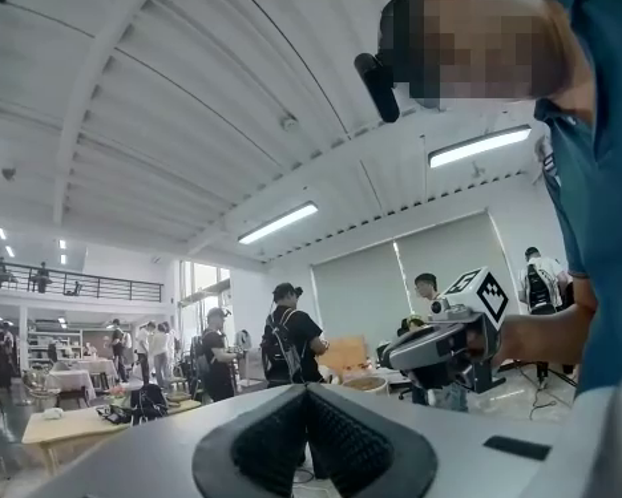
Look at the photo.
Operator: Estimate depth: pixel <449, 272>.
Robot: 297.3 centimeters
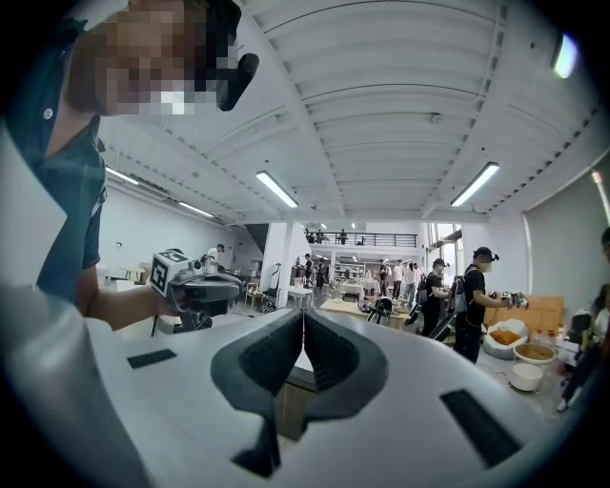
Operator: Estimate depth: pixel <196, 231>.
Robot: 420.7 centimeters
